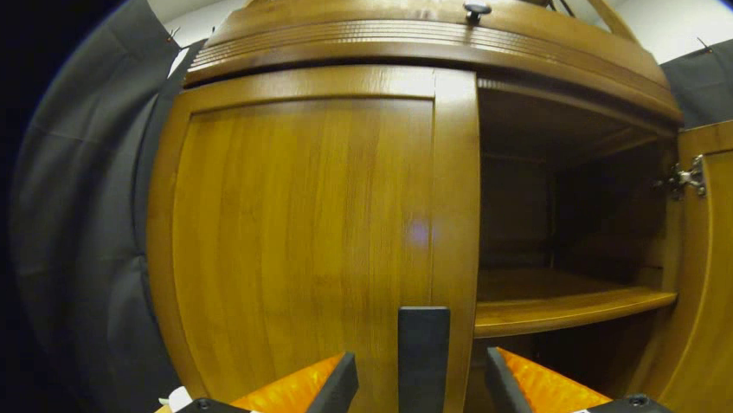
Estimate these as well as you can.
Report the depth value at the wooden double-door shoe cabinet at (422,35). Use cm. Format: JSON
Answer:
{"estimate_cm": 19.8}
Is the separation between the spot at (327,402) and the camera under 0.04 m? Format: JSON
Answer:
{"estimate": false}
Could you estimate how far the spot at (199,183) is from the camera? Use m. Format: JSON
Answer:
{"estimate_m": 0.204}
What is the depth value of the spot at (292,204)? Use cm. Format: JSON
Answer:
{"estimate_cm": 19.3}
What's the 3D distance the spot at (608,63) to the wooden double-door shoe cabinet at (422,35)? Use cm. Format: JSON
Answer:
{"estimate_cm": 20.9}
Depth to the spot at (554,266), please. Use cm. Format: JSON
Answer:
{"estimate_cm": 45.5}
